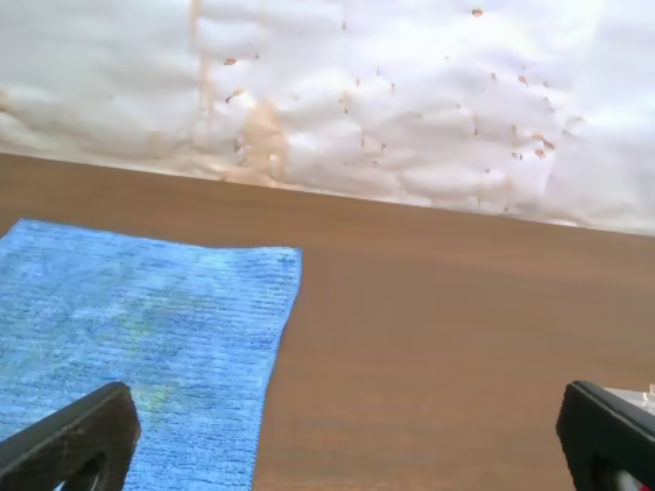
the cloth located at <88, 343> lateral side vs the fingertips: Left
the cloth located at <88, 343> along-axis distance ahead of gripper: 17.9 centimetres
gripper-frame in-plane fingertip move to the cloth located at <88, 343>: 19.9 centimetres to the left / 13.7 centimetres down
